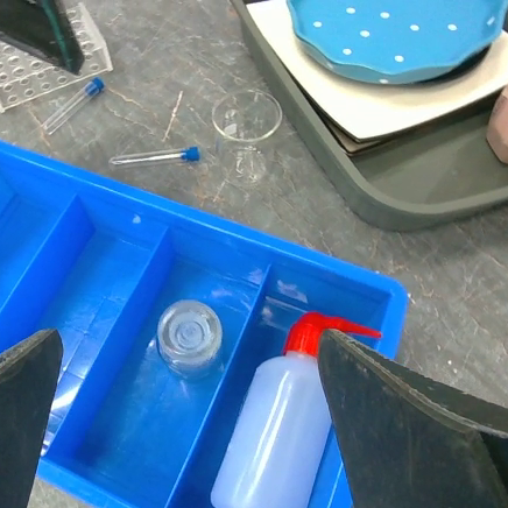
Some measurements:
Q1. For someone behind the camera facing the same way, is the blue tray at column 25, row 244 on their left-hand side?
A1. yes

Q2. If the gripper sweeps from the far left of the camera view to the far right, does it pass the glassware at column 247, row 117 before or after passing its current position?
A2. after

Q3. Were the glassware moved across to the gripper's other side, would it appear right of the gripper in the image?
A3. no

